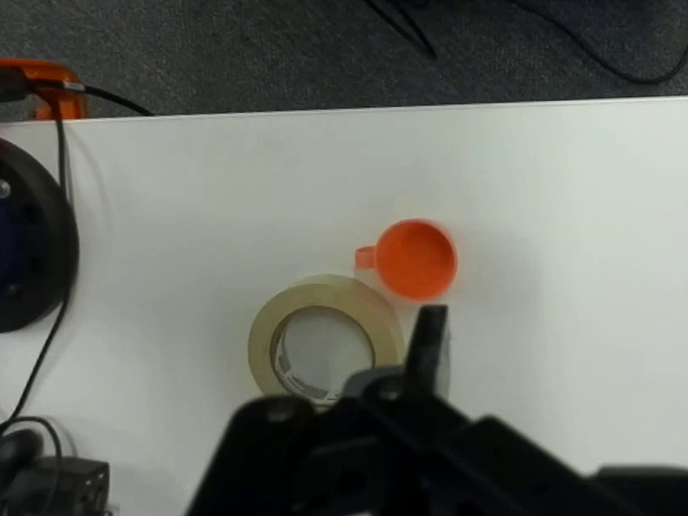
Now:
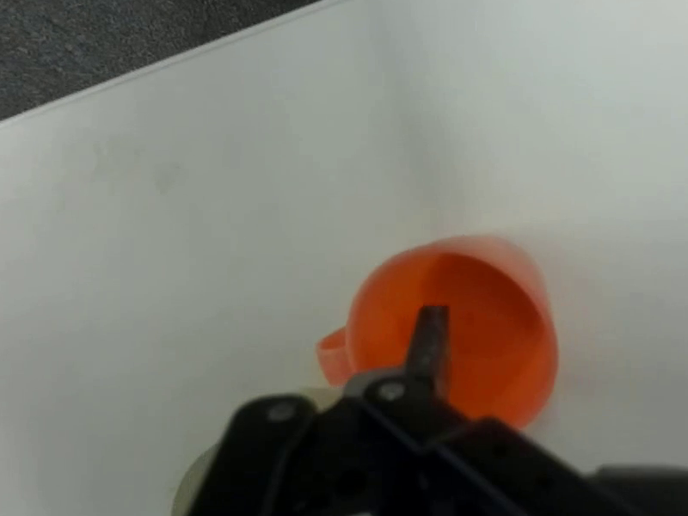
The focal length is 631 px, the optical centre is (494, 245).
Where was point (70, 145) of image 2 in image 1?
[250, 133]
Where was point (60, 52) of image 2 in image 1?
out of view
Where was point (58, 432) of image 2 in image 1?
[189, 271]
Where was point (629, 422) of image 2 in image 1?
[480, 308]
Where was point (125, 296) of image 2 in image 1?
[254, 209]
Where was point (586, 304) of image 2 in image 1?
[472, 253]
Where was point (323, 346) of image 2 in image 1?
[359, 250]
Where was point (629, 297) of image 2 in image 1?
[490, 254]
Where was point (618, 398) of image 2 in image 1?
[477, 296]
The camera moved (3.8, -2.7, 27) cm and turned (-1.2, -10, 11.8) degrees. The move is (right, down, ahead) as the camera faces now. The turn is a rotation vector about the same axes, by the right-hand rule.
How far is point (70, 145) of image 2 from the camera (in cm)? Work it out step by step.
Same point in image 1: (250, 133)
Lens distortion: small
Without the rotation = (250, 133) rotated by (1.2, 10, -11.8) degrees = (351, 164)
Parallax in x = 351 - 70 = 281 px
Pixels from centre = 351 - 494 = -143 px
Depth = (focal length * move right - pixels from centre * move ahead) / parallax = (631 * 3.8 - (-143) * 27) / 281 = (2397.8 - (-3861)) / 281 = 6258.8 / 281 = 22.3 cm
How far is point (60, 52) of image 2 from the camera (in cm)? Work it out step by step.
Same point in image 1: out of view, so can't triangulate
Depth by eye: about 108.7 cm
